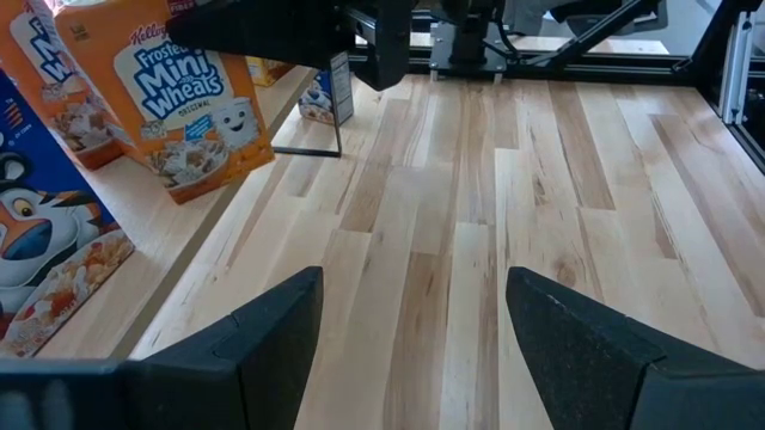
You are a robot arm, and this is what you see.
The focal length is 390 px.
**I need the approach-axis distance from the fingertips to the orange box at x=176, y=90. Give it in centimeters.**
12.3 centimeters.

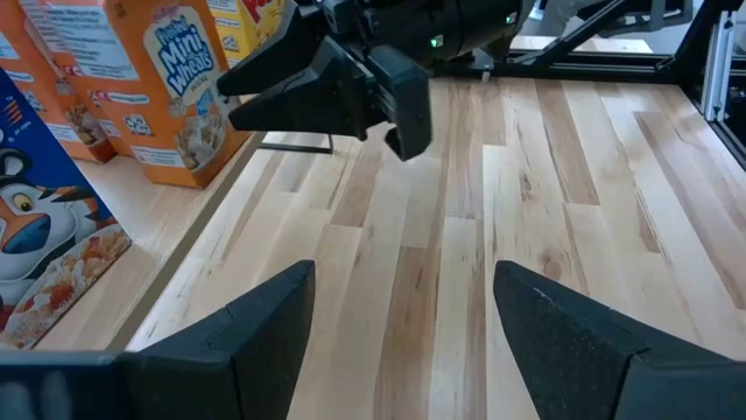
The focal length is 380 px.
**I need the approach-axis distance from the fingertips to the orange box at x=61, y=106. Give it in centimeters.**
15.9 centimeters.

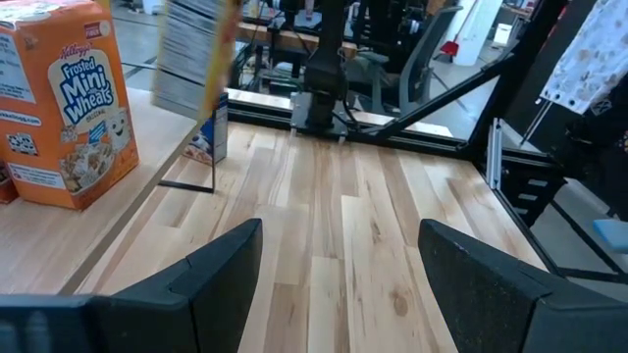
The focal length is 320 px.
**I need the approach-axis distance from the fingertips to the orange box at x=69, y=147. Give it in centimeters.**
9.7 centimeters.

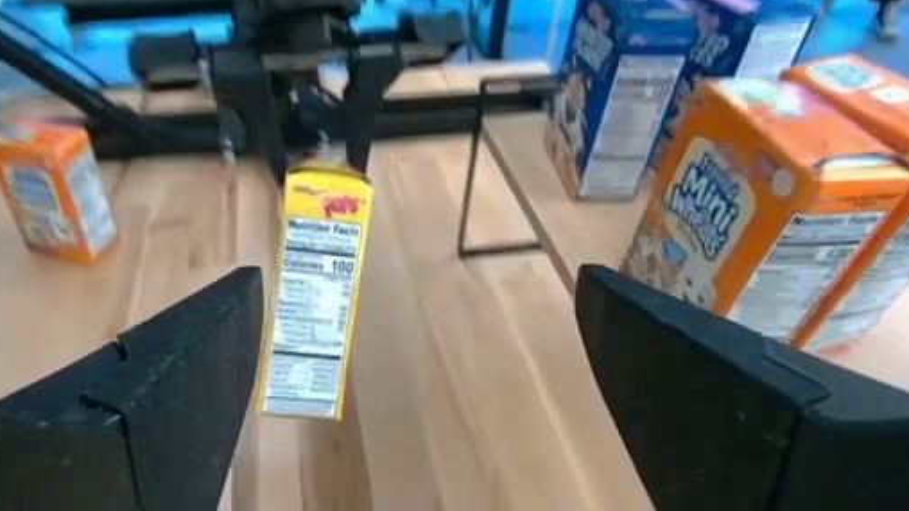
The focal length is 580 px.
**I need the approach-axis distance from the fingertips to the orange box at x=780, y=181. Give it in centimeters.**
9.8 centimeters.

